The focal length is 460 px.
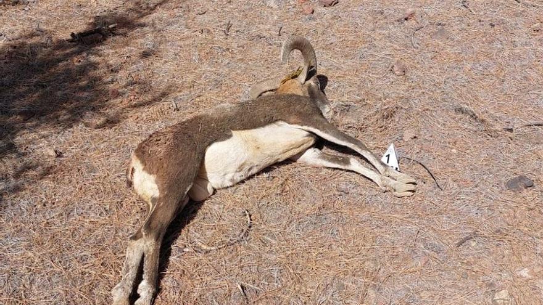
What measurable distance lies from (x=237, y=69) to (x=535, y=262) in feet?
14.1

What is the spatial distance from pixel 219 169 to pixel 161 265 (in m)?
1.11

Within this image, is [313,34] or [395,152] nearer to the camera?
[395,152]

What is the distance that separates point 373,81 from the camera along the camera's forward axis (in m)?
6.13

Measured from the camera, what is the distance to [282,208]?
455 cm

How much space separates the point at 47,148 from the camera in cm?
510

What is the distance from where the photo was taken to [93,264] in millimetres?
3953

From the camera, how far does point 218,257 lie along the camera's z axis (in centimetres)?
409

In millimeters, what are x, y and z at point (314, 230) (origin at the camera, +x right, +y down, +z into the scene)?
(403, 730, 4328)

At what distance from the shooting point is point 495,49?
255 inches

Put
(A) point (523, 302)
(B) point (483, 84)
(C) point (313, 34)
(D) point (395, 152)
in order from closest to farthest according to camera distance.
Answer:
(A) point (523, 302) → (D) point (395, 152) → (B) point (483, 84) → (C) point (313, 34)

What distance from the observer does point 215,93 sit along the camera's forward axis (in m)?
6.05

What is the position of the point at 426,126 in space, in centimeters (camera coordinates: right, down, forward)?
(181, -30, 541)

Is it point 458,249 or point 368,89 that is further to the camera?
point 368,89

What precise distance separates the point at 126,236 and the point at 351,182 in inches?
91.2

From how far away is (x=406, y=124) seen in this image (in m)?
5.46

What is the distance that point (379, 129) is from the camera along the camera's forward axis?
215 inches

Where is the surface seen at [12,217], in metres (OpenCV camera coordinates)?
(-2.41, 0.61, 4.29)

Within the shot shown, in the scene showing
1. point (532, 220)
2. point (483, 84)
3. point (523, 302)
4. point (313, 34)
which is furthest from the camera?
point (313, 34)

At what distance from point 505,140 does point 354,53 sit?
245cm

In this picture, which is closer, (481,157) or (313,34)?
(481,157)

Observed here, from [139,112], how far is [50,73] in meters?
1.69

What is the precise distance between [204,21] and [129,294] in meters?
5.02
